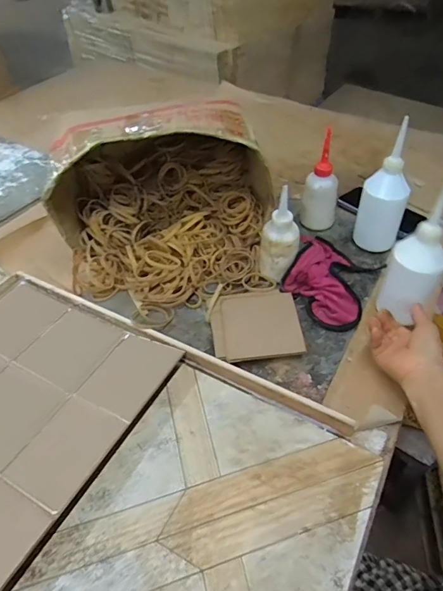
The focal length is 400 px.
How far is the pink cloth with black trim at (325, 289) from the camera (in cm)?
60.7
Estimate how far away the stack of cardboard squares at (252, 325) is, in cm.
56.3
